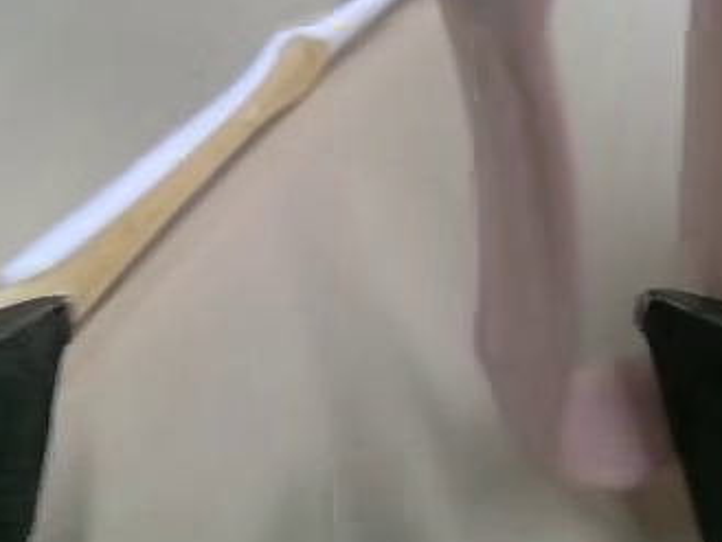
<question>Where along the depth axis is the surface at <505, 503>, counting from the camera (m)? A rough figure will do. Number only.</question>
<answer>0.12</answer>
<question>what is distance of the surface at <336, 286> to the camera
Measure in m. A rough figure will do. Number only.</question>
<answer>0.16</answer>
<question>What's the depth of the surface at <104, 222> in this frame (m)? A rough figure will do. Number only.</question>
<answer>0.17</answer>
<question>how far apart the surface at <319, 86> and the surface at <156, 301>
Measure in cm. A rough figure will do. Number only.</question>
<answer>8</answer>
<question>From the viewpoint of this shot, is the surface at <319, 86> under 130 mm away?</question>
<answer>no</answer>
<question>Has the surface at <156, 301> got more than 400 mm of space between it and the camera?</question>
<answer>no</answer>
